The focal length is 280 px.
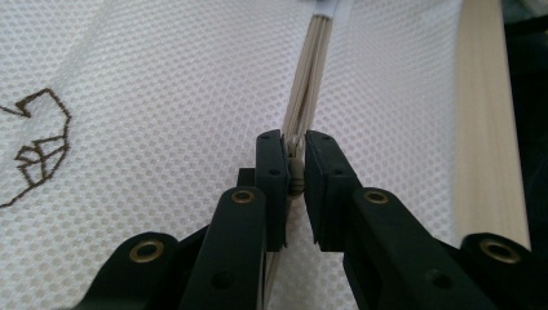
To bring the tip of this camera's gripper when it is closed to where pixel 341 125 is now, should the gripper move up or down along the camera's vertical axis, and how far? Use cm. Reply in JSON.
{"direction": "up", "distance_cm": 2.1}

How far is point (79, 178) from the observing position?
117mm

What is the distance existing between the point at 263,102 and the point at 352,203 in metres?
0.081

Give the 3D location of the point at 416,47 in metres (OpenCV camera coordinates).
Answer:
(0.087, -0.065, 0.167)

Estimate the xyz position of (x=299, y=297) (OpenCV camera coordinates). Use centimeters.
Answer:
(1.0, 5.6, 10.8)

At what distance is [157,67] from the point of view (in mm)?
141

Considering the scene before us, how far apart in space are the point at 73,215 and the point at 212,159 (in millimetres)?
59

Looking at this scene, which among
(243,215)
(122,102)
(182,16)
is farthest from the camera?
(182,16)

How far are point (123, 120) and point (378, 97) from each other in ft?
0.418

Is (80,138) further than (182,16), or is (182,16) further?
(182,16)

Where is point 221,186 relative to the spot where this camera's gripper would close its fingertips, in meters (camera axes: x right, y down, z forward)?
(-0.033, 0.007, 0.009)

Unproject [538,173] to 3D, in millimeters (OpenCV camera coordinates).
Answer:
(153, 11, 160)

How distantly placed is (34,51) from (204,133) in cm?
9.8

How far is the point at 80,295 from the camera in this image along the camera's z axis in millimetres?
101

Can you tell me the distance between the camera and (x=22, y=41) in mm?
141

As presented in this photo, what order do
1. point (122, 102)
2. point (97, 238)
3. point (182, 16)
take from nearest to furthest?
point (97, 238)
point (122, 102)
point (182, 16)

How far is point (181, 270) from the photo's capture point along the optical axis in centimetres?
6.2

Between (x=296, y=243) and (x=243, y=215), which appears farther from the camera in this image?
(x=296, y=243)

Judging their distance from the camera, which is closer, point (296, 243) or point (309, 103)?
point (296, 243)

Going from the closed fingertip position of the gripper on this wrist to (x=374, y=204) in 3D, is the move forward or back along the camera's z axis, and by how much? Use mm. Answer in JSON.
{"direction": "back", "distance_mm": 43}

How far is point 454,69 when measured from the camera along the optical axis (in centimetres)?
16.4

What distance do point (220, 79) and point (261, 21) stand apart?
0.155ft

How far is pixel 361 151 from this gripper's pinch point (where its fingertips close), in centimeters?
4.0

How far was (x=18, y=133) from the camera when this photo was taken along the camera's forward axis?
122mm

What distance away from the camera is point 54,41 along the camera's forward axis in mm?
143

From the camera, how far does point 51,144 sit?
0.397 ft
